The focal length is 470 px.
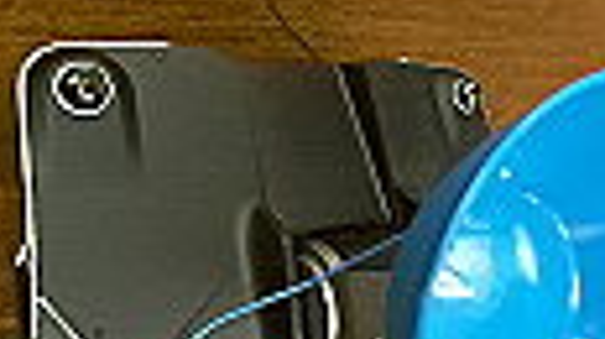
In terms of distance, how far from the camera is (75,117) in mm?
460

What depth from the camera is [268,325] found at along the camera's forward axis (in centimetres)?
46.9

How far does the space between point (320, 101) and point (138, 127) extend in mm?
261

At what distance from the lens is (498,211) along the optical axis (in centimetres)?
18.4

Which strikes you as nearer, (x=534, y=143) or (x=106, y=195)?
(x=534, y=143)

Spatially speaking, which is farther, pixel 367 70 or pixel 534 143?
pixel 367 70

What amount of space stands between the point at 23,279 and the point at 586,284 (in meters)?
0.448

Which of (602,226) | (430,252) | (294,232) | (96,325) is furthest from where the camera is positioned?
(294,232)

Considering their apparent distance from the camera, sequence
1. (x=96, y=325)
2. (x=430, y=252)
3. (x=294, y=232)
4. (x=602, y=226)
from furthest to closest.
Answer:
(x=294, y=232), (x=96, y=325), (x=602, y=226), (x=430, y=252)

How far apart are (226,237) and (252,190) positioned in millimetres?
59

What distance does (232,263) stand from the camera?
0.480 m

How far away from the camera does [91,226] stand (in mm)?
443

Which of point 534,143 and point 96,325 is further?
point 96,325

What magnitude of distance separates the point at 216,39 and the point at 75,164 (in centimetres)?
29.9

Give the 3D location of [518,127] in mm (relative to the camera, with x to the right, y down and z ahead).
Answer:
(62, -12, 133)

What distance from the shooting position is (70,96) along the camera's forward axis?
0.459 meters

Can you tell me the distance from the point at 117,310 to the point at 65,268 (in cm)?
5.9

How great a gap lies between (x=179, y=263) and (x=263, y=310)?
0.310 ft

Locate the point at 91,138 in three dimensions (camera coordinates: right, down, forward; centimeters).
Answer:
(-20.5, -3.0, 46.3)

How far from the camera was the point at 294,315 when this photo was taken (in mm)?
454

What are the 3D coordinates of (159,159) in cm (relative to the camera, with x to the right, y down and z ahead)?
(-14.6, -1.1, 48.5)

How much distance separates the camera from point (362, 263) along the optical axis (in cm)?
44.5

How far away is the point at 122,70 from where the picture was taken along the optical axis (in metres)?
0.494
